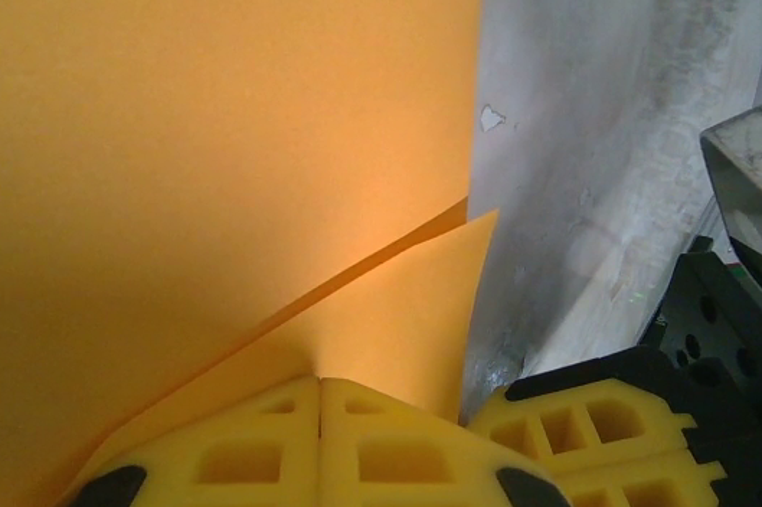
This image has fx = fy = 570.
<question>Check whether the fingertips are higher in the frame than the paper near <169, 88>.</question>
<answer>No</answer>
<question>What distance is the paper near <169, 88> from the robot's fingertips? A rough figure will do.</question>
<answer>Approximately 59 mm</answer>
